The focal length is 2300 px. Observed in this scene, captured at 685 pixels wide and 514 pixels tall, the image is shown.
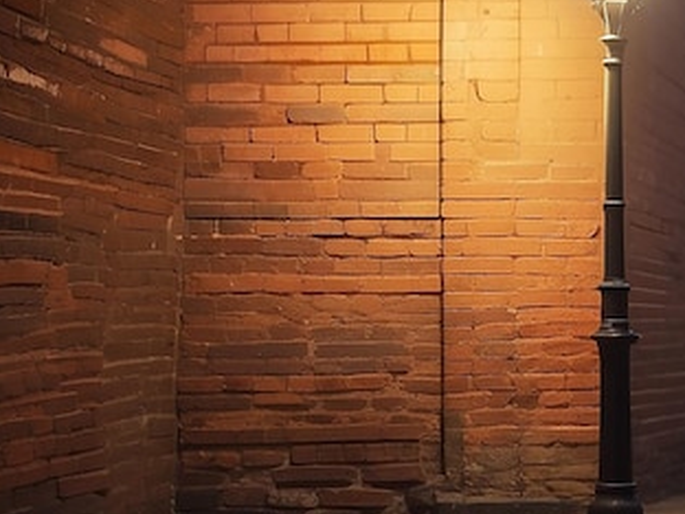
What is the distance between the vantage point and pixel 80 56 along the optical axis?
31.2 feet

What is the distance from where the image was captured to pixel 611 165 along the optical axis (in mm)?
10269

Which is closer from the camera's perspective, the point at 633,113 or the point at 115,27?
the point at 115,27

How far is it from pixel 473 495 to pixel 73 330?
2300 millimetres

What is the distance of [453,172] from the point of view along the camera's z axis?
35.6ft

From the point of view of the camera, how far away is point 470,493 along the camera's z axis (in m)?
10.8

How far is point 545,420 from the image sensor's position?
427 inches

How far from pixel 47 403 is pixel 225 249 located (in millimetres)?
1843

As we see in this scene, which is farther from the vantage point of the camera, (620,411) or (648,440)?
(648,440)

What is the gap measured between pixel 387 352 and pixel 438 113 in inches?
45.6

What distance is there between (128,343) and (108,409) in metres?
0.37

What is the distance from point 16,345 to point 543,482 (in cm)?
301

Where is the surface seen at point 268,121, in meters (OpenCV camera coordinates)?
(-0.35, -0.64, 10.89)

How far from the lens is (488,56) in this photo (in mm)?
10895

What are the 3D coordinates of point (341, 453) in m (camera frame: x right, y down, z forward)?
(0.00, 0.92, 10.85)

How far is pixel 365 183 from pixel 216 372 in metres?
1.13

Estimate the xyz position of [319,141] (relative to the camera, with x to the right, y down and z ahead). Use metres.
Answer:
(-0.11, -0.55, 10.90)

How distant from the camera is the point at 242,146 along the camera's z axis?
1087 centimetres

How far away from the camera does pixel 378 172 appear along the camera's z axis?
10.9 meters

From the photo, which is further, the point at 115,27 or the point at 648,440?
the point at 648,440

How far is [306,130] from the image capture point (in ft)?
35.8
